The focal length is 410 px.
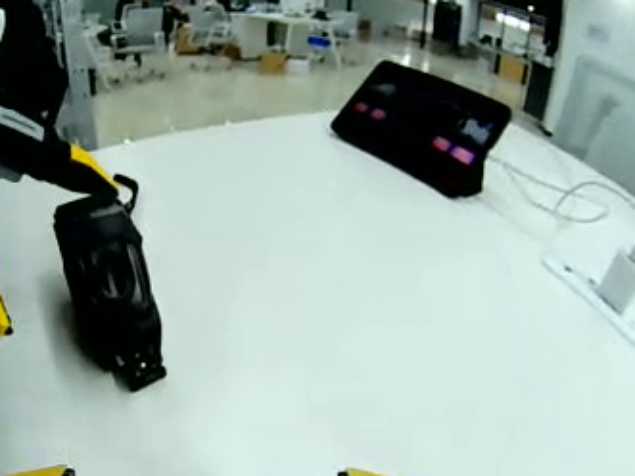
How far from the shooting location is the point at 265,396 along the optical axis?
20.9 centimetres

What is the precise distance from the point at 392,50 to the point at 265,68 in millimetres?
1987

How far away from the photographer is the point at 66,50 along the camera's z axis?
0.718 m

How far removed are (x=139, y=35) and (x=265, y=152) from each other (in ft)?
12.799

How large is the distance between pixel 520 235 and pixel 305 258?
0.262m

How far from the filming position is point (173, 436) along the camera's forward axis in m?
0.178

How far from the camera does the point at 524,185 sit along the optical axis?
1.805ft

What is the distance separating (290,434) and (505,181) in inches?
19.39

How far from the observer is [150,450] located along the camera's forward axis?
0.169m

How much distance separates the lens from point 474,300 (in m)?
0.309

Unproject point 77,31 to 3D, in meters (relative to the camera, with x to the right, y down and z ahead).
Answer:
(-0.497, -0.485, 0.712)

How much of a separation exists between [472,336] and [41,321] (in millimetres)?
303

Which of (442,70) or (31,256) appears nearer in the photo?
(31,256)

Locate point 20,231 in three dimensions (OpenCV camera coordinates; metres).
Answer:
(-0.272, -0.011, 0.304)

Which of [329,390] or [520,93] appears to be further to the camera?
[520,93]

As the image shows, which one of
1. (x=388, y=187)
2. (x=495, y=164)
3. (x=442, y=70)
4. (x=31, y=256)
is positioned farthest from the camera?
(x=442, y=70)

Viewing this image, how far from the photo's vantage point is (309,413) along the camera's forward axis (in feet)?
0.672

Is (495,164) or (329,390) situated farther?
(495,164)

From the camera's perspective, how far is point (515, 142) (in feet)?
2.471

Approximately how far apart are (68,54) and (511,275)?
92.5 cm

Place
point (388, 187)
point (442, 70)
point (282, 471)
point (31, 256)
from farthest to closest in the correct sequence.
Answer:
1. point (442, 70)
2. point (388, 187)
3. point (31, 256)
4. point (282, 471)

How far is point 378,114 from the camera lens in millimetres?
552

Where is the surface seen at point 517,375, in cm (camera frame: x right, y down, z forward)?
(14.5, 8.8, 24.9)
